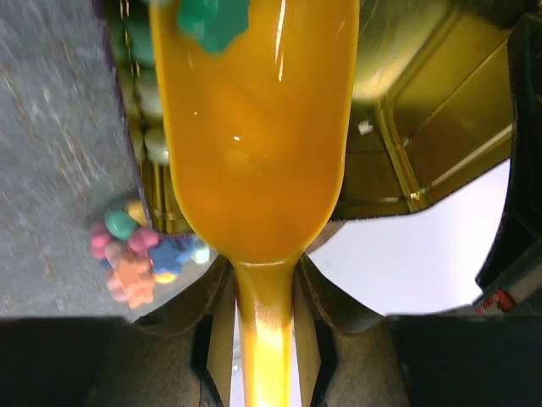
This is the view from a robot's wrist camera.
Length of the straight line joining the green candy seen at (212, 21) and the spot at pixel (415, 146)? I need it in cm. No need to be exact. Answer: 17 cm
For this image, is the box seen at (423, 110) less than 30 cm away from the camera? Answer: yes
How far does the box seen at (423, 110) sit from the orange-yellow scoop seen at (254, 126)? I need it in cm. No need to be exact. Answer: 14 cm
